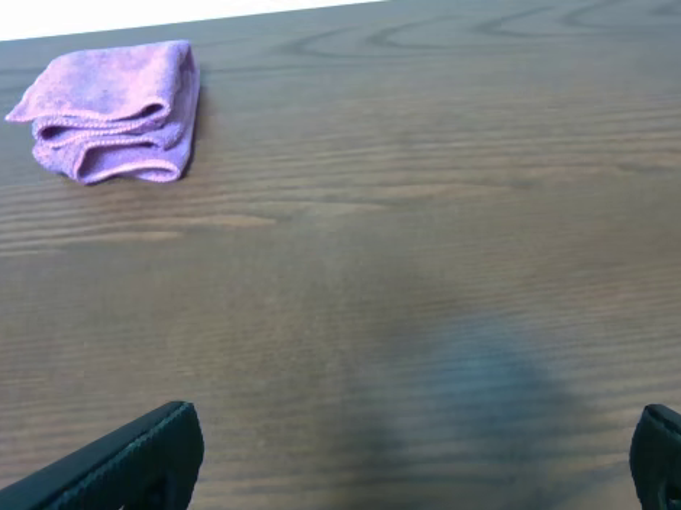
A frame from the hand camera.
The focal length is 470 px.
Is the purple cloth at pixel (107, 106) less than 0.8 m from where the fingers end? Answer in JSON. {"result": true}
